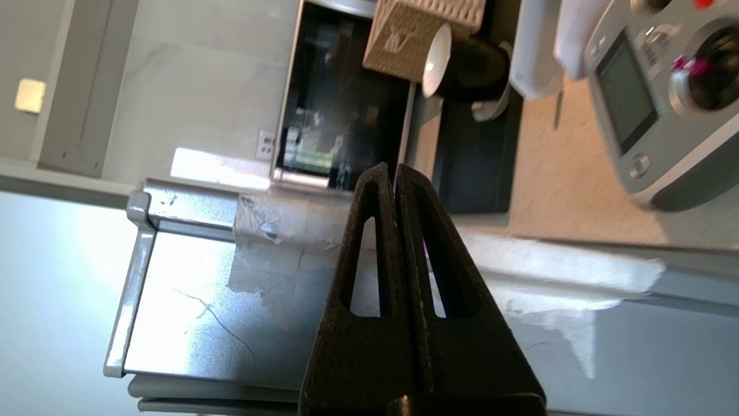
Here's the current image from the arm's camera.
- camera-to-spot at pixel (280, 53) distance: 1.36 meters
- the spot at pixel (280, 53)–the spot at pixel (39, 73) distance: 0.66 meters
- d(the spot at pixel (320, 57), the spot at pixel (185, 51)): 0.59 meters
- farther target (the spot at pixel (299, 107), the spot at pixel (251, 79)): the spot at pixel (251, 79)
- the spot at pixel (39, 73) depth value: 1.18 meters
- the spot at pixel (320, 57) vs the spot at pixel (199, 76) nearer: the spot at pixel (320, 57)
